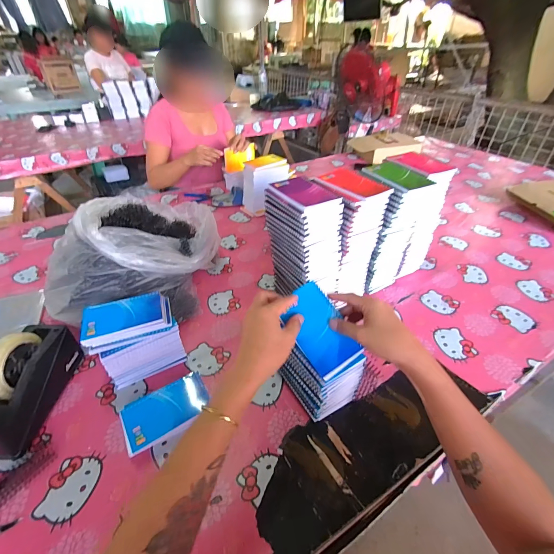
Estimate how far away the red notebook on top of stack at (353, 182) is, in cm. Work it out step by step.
Edges: (314, 178), (392, 191)
Actual size ≈ 15.3 cm
Size in the image = sqrt((392 - 314)^2 + (191 - 178)^2) = 79 px
Focal length ≈ 310 px
Distance = focal length * actual size / size in the image = 310 * 15.3 / 79 = 60.0 cm
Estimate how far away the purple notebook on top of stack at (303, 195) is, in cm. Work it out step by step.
Edges: (265, 194), (341, 198)
Actual size ≈ 14.3 cm
Size in the image = sqrt((341 - 265)^2 + (198 - 194)^2) = 76 px
Distance = focal length * actual size / size in the image = 310 * 14.3 / 76 = 58.3 cm
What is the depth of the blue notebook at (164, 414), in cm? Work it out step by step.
Edges: (123, 434), (207, 391)
Actual size ≈ 15.4 cm
Size in the image = sqrt((207 - 123)^2 + (434 - 391)^2) = 94 px
Distance = focal length * actual size / size in the image = 310 * 15.4 / 94 = 50.8 cm
